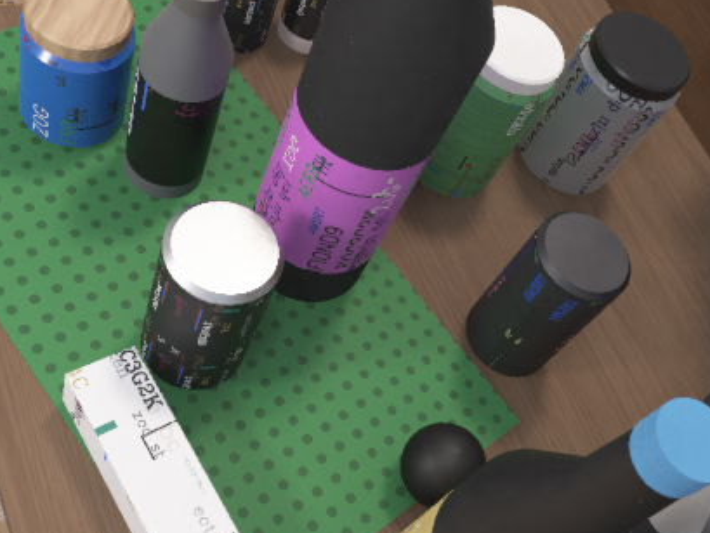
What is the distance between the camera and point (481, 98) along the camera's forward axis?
0.64m

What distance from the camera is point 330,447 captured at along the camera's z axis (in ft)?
1.96

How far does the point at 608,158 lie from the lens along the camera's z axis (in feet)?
2.39

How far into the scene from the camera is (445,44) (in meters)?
0.45

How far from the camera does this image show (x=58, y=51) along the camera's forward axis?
0.58m

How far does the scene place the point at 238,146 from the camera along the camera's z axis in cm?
69.9

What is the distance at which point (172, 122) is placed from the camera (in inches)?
23.13

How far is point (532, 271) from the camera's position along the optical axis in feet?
1.91

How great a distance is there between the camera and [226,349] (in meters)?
0.55
